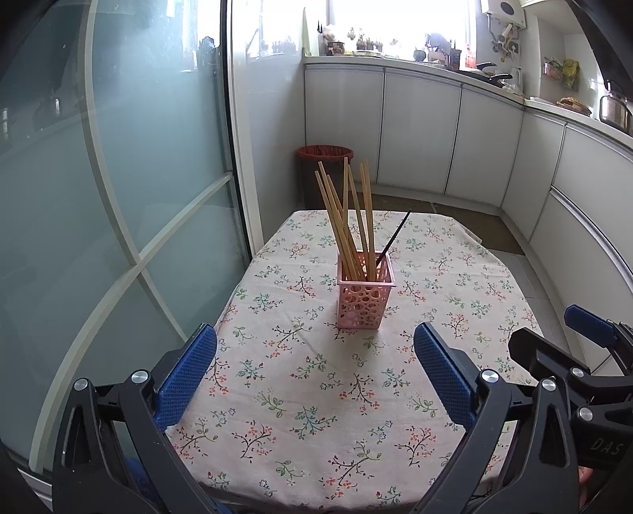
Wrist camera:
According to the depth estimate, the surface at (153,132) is 206 millimeters from the camera.
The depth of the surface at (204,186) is 347 millimeters.
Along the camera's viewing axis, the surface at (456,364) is 66 millimeters out.
